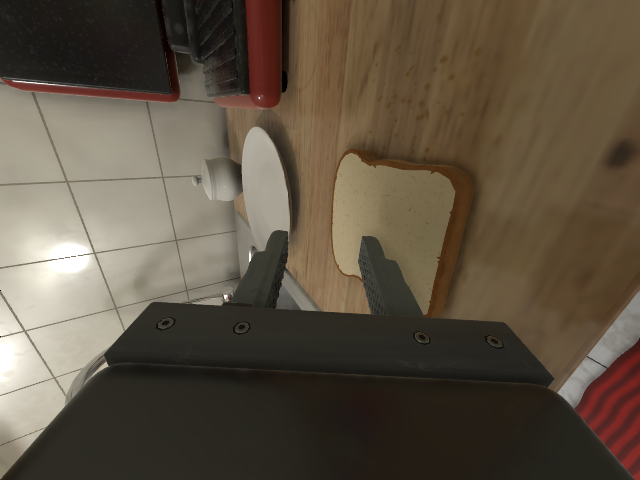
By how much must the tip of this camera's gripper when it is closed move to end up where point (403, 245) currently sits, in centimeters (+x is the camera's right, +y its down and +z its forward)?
(5.2, -0.1, -0.2)

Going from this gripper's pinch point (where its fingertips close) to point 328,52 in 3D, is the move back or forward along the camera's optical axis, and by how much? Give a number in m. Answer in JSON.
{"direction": "forward", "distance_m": 0.047}

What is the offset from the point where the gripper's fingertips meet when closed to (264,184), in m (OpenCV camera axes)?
(-0.090, -0.092, 0.225)

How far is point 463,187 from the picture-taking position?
0.124 m

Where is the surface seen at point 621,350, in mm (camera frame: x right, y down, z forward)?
(881, 323, 722)

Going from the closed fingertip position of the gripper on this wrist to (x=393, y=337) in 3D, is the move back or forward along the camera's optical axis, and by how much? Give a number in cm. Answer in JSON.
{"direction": "back", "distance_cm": 9.5}

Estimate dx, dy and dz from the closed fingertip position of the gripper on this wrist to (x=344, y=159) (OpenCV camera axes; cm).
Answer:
(1.7, -6.9, 3.4)

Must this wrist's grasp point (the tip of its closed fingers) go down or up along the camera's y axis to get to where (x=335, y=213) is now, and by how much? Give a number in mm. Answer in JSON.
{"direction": "up", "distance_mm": 28}

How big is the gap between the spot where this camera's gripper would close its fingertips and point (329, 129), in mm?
125

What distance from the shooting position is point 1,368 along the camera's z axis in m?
0.517

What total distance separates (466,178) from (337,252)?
12.6 centimetres

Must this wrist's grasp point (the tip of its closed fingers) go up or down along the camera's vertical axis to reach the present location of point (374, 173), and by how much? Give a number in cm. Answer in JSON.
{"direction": "up", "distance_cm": 5.1}

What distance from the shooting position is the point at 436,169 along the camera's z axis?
0.435 ft

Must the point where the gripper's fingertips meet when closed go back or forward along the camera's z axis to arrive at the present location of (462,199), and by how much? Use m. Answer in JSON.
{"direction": "back", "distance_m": 0.038}

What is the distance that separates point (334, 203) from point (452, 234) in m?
0.110

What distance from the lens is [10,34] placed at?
1.060ft

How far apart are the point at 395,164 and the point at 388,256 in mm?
62

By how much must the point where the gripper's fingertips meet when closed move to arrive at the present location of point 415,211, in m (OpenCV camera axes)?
(0.055, -0.022, -0.015)

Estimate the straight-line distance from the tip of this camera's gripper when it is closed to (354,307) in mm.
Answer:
109

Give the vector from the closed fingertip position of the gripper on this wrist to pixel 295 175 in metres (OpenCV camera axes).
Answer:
(-0.033, -0.084, 0.142)
